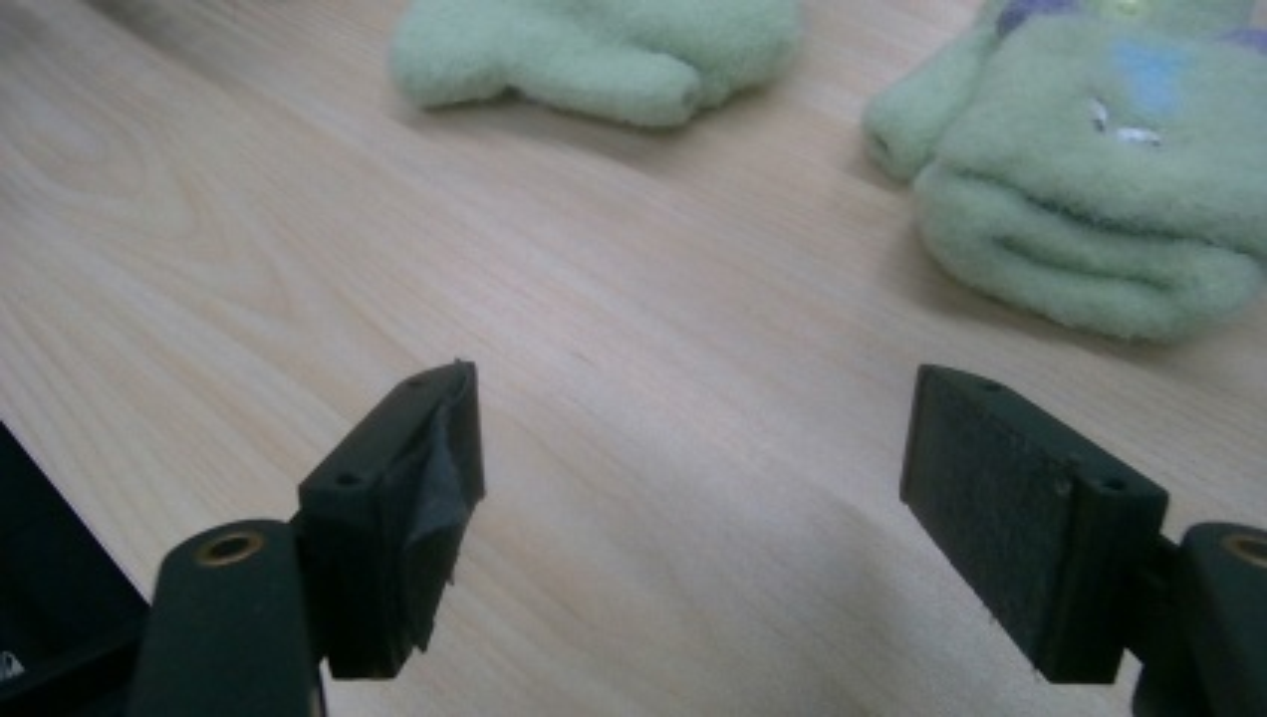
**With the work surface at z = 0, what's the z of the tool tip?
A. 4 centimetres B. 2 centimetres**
B

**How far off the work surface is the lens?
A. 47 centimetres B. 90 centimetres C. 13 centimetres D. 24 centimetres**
C

